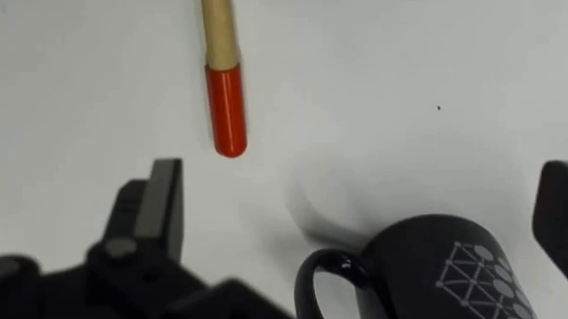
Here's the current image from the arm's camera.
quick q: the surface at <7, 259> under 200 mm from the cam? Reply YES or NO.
YES
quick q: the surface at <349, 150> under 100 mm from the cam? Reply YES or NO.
NO
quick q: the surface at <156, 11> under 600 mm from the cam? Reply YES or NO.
YES
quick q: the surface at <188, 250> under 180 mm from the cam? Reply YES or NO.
NO
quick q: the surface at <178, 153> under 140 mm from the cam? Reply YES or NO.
NO
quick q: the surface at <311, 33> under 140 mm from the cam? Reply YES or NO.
NO
